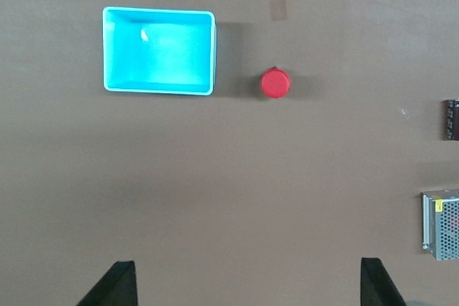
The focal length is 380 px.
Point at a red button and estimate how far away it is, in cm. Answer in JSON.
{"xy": [275, 80], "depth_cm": 50.0}
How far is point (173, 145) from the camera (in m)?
0.588
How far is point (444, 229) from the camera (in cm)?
57.7
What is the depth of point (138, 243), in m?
0.611
